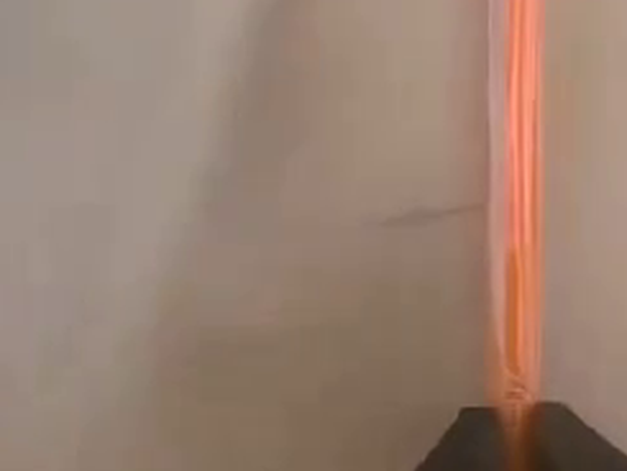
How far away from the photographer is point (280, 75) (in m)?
0.11

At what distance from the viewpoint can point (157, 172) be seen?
113mm

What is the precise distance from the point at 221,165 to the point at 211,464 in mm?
39

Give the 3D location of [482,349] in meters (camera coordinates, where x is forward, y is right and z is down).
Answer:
(0.109, 0.023, 0.015)

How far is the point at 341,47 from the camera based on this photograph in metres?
0.12

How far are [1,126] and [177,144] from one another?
0.02 meters

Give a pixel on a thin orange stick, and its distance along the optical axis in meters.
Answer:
(518, 139), 0.113 meters

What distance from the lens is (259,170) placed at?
0.11 metres

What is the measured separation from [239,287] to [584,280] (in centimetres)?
4.7

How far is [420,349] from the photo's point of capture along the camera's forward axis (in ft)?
0.36

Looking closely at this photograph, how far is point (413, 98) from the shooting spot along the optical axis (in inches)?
4.47

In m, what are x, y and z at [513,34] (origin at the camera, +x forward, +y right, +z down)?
(0.115, 0.028, -0.028)

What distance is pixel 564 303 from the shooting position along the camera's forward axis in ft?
0.36

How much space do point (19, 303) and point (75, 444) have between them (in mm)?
19

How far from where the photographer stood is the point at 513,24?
0.377 ft
